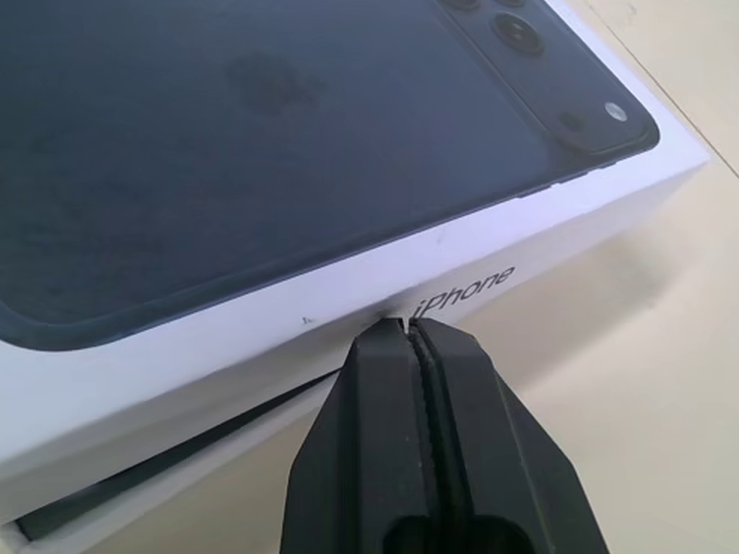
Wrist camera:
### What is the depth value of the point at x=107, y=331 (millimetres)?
Around 75 millimetres.

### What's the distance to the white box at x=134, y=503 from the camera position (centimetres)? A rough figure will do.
That's 10 centimetres.

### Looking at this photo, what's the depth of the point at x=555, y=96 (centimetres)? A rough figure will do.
I'd estimate 15 centimetres.

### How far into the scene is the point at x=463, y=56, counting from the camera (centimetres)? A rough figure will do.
It's roughly 14 centimetres from the lens.

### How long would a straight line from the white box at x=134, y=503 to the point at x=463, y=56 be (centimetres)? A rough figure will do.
About 12 centimetres, straight-line.

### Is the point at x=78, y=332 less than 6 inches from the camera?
yes

